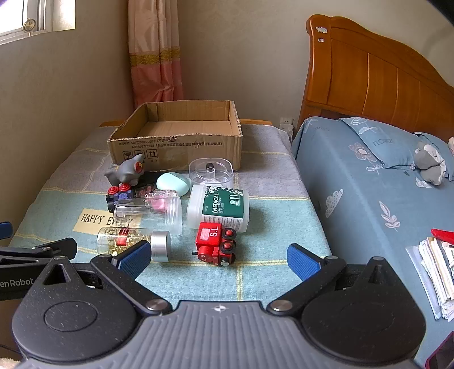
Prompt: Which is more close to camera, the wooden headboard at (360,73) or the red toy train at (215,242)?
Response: red toy train

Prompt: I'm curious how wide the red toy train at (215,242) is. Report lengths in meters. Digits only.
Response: 0.049

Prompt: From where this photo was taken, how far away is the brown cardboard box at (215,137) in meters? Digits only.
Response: 0.355

